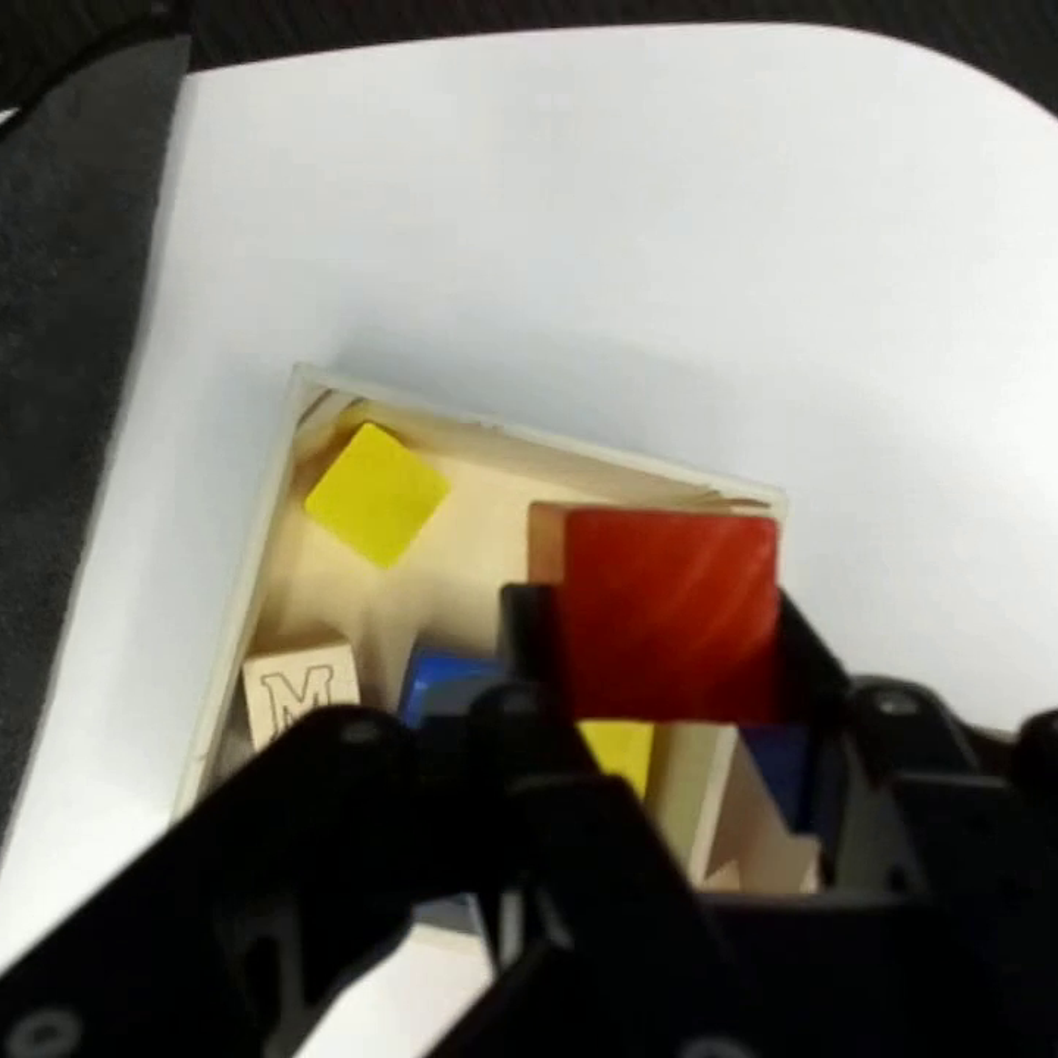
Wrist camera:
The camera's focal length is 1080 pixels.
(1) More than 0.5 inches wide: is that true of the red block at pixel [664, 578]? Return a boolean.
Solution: True
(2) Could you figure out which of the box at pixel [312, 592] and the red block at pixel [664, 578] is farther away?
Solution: The box.
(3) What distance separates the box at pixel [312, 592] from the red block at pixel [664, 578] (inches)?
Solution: 7.3 inches.
